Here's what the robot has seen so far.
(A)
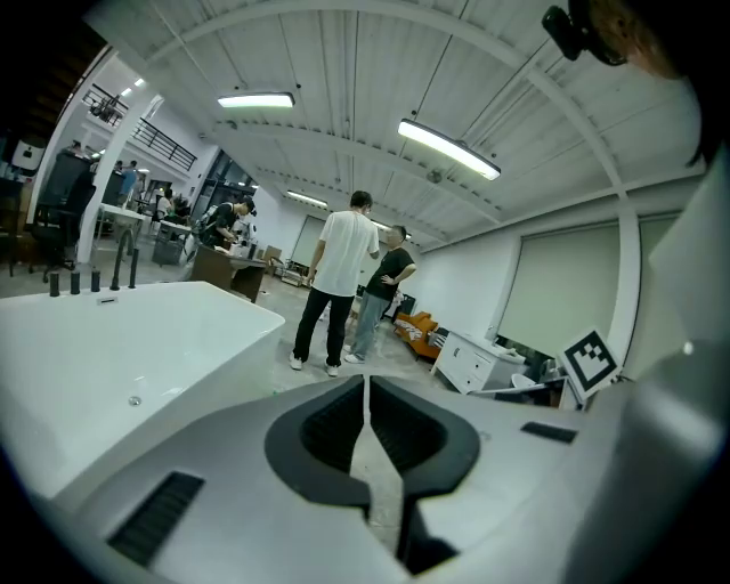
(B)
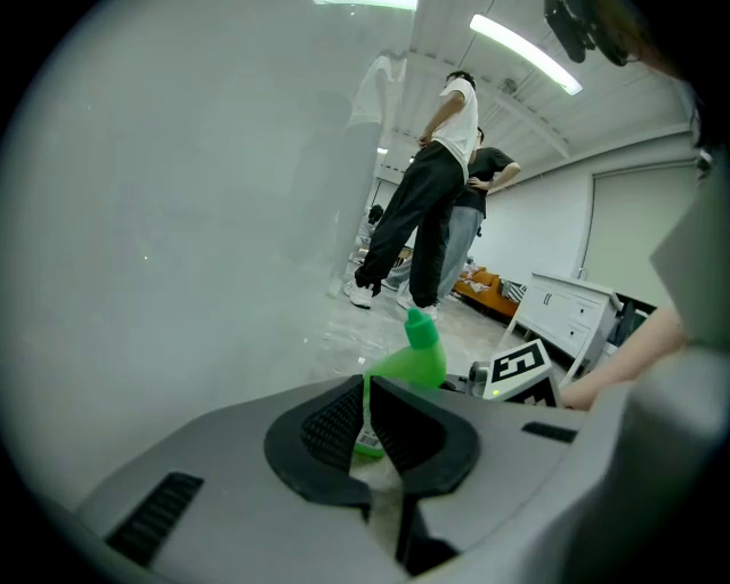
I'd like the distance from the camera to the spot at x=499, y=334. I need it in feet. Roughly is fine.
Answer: 5 ft.
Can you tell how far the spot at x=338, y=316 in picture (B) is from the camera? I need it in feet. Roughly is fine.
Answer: 2 ft.
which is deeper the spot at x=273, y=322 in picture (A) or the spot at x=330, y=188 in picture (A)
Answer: The spot at x=330, y=188 in picture (A).
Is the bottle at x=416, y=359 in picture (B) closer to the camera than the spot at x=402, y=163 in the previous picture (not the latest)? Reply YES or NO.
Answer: YES.
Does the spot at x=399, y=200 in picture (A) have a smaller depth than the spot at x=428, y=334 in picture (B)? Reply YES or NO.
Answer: NO.
